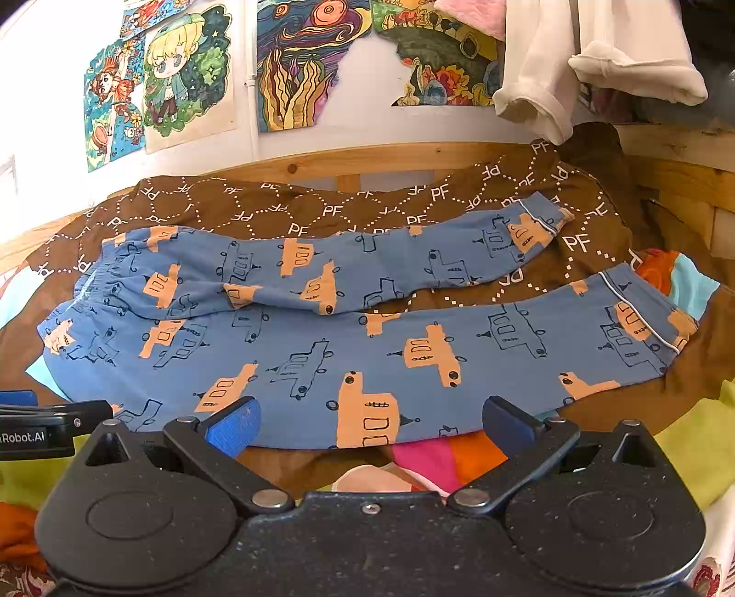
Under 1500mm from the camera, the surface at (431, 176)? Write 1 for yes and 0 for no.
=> 1
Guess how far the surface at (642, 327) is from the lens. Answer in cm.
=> 23.4
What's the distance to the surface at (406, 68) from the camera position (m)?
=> 0.584
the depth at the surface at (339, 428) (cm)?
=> 22.1
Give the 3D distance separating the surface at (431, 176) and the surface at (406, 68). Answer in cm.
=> 25.7
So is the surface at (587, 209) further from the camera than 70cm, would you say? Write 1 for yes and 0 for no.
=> 0
